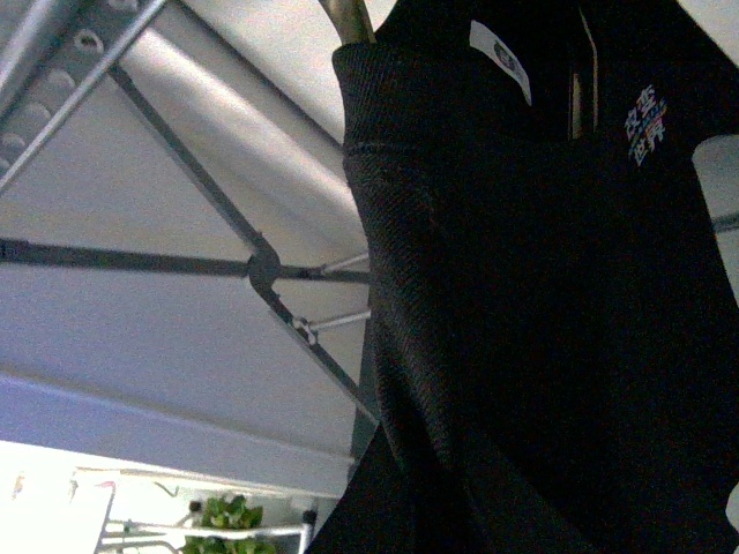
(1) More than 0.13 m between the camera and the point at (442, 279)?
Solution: No.
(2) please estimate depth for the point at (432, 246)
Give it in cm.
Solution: The depth is 7.5 cm.
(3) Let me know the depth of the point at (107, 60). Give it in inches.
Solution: Somewhere near 13.9 in.
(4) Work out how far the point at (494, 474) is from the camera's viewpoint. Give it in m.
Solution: It's roughly 0.068 m from the lens.
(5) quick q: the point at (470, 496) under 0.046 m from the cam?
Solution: No.
